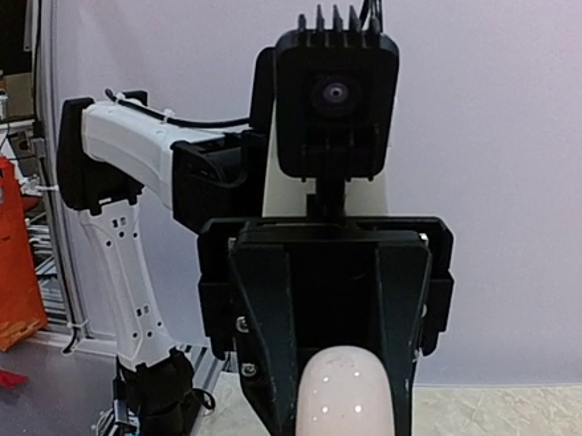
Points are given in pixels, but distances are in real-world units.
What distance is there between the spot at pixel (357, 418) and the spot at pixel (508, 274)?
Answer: About 26.5 inches.
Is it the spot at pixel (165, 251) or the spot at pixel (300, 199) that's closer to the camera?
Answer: The spot at pixel (300, 199).
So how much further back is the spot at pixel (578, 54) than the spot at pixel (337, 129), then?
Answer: About 15.7 inches.
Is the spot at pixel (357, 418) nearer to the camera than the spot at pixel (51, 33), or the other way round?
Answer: The spot at pixel (357, 418).
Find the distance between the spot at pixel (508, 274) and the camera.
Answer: About 26.1 inches.
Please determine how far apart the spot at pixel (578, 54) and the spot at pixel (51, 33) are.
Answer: About 31.7 inches.
